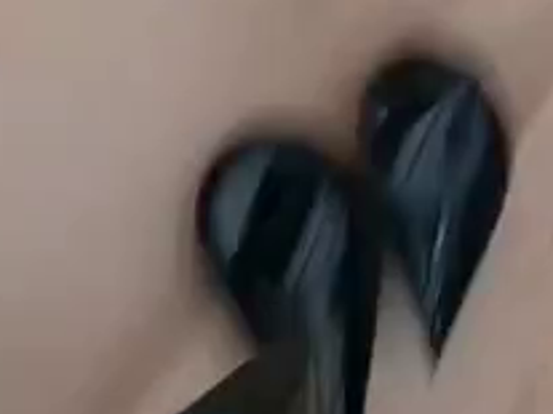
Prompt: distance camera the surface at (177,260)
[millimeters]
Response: 233mm

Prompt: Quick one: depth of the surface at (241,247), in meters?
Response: 0.227m

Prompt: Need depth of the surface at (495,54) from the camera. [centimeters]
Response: 27.5cm

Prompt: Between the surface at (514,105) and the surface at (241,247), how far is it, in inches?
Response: 4.2in

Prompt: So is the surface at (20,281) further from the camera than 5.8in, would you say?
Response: Yep

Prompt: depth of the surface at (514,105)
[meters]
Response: 0.275m

